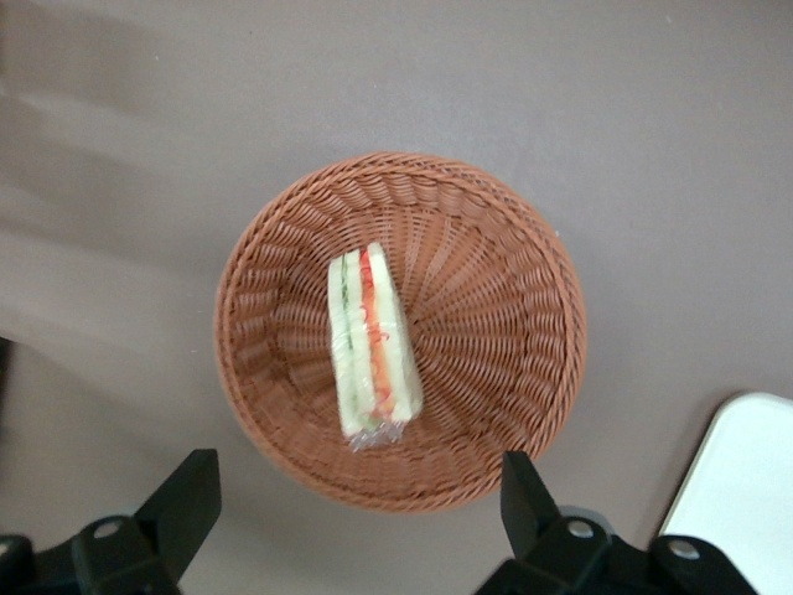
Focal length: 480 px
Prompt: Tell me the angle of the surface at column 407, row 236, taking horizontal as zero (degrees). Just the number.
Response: 7

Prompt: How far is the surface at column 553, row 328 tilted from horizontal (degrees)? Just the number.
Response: 65

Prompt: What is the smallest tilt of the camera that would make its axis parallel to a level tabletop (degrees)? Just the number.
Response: 79

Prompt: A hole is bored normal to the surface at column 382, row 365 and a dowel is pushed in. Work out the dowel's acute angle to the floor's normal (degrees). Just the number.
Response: 40

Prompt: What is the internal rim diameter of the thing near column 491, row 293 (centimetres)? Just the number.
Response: 27.1

